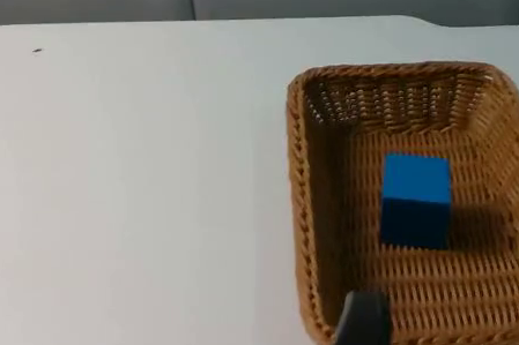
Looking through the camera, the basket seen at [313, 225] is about 48.9 cm away.
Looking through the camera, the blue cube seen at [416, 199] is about 50.9 cm away.
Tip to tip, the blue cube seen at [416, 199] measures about 6.9 cm.
